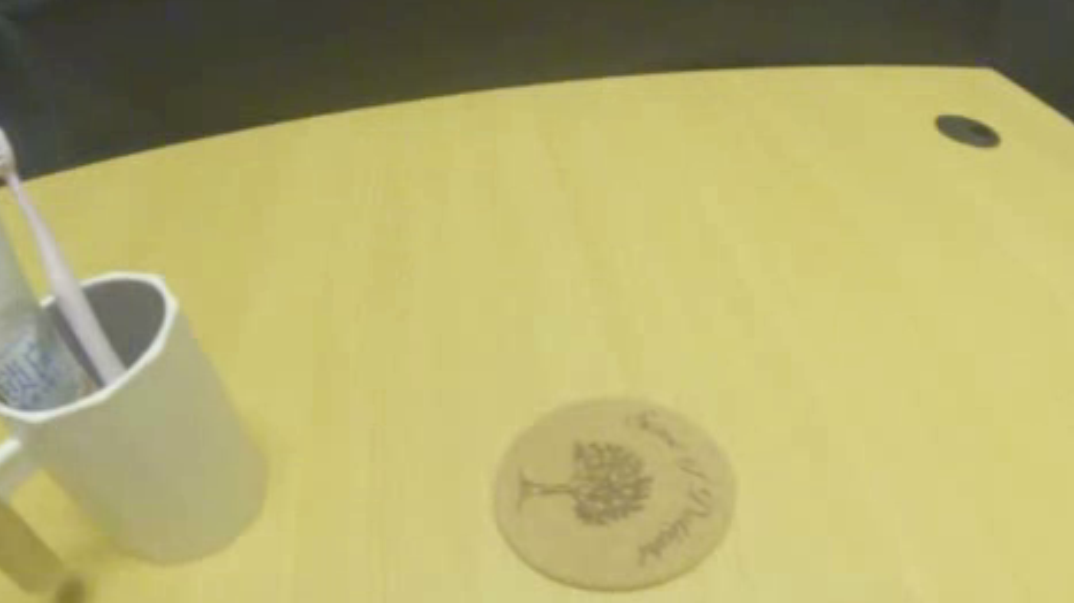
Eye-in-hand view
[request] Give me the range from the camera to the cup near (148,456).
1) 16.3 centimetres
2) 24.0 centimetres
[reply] 2) 24.0 centimetres
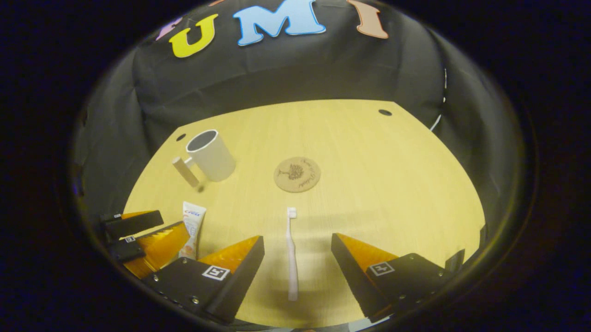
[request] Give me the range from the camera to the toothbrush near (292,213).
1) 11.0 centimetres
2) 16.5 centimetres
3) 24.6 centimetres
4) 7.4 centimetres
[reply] 3) 24.6 centimetres
